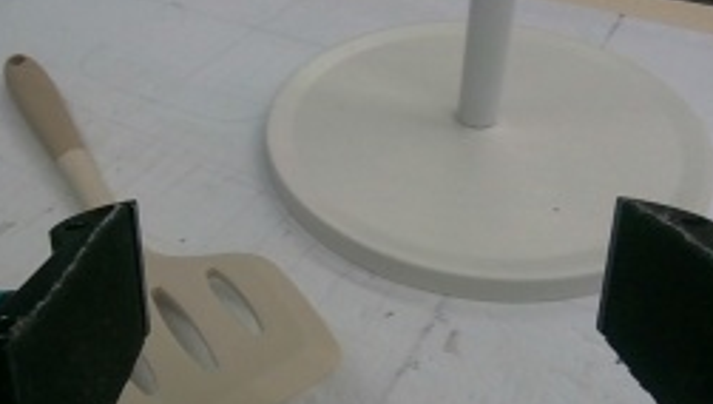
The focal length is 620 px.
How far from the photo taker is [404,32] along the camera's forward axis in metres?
0.373

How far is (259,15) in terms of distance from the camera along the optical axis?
1.386ft

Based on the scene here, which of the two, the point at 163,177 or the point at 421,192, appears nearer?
the point at 421,192

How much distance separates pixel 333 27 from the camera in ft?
1.332

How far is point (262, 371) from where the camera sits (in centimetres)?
19.9

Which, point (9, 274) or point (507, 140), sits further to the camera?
point (507, 140)

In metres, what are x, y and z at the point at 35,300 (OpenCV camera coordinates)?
(-0.038, 0.012, 0.070)

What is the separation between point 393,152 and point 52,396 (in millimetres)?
228

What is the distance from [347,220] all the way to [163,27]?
9.36 inches

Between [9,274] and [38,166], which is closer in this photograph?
[9,274]

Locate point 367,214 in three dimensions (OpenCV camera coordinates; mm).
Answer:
(4, 5, 255)

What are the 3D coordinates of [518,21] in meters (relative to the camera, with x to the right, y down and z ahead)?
(0.104, -0.117, 0.410)

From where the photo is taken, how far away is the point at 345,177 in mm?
273

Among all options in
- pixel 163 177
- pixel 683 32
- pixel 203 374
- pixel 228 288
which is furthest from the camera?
pixel 683 32

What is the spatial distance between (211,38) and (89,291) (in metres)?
0.343

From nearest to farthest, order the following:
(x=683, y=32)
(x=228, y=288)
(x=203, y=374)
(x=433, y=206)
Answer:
(x=203, y=374) < (x=228, y=288) < (x=433, y=206) < (x=683, y=32)

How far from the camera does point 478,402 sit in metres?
0.204

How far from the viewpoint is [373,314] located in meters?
0.231

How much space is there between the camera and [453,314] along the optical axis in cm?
23.1

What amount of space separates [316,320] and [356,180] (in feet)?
0.250

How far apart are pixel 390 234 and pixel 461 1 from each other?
0.247 metres

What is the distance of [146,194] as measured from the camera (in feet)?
0.921

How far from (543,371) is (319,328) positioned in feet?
0.254
